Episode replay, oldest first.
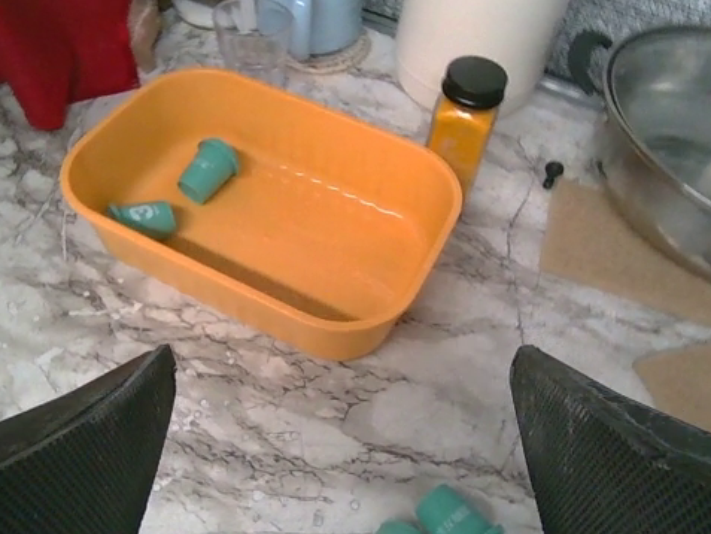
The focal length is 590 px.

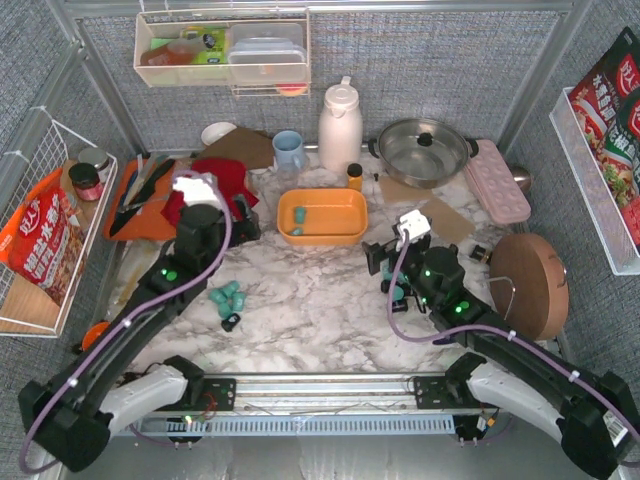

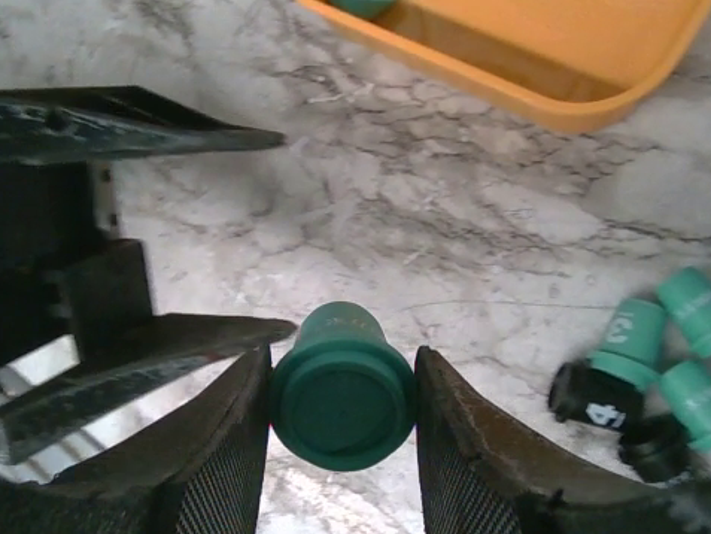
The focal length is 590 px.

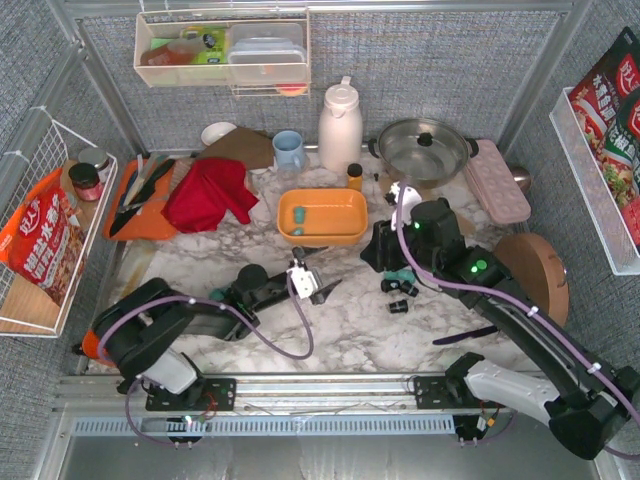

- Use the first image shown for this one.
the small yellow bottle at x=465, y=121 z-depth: 40.2 cm
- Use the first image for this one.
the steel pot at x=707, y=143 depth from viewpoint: 52.4 cm
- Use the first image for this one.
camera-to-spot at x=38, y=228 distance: 42.3 cm
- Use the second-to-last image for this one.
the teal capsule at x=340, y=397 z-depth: 13.2 cm
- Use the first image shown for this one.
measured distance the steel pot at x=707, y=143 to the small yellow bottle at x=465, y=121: 26.8 cm
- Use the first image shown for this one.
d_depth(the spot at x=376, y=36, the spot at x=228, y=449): 26.2 cm
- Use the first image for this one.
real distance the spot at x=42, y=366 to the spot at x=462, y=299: 28.1 cm
